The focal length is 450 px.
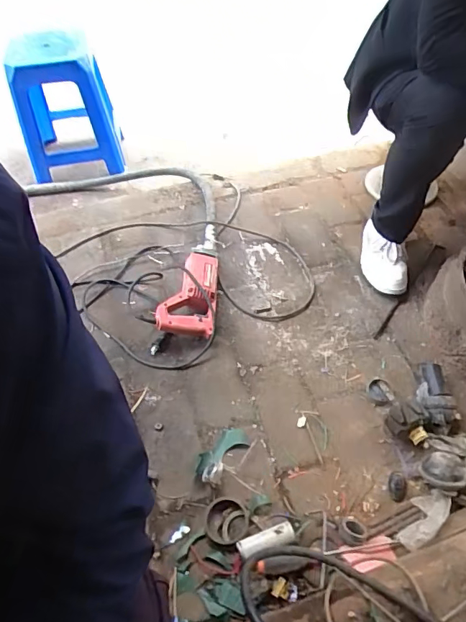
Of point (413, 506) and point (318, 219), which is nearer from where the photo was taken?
point (413, 506)

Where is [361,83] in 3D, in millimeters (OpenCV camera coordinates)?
(317, -561, 1120)

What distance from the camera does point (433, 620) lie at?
0.61 meters

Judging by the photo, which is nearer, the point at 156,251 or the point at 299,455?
the point at 299,455

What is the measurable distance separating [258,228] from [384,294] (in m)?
0.44

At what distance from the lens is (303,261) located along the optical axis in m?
1.30

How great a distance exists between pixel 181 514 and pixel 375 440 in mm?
415

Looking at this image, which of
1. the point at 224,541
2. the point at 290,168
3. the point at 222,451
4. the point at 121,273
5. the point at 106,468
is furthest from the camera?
the point at 290,168

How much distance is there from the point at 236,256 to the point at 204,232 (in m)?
0.13

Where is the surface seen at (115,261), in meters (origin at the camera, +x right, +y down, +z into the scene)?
(-0.345, -0.145, 1.332)

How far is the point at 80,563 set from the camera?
0.32m

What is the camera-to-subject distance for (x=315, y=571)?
0.78 m

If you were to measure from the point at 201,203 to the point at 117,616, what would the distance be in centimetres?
134.4

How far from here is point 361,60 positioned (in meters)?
1.18

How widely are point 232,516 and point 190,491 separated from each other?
9.6 cm

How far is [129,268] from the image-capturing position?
4.306 feet

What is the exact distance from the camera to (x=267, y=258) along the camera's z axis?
132.3 cm

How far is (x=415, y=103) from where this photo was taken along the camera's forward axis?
0.90 m

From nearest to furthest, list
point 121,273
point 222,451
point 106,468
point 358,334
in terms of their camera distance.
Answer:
point 106,468, point 222,451, point 358,334, point 121,273

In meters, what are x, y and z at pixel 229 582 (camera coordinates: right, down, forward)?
(-0.007, 0.466, 0.781)

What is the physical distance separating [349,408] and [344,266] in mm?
455

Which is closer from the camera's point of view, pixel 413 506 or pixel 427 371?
pixel 413 506

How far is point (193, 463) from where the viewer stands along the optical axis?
918 millimetres
